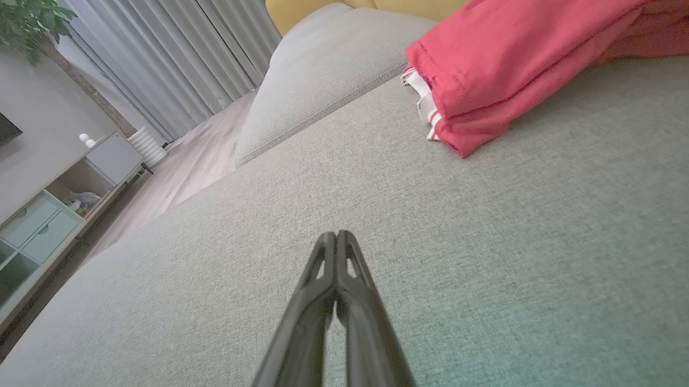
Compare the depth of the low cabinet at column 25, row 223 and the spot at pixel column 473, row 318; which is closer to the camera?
That would be the spot at pixel column 473, row 318.
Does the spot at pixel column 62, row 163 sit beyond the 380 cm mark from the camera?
no
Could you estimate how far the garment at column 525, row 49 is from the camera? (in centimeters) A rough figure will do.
I'd estimate 20 cm.
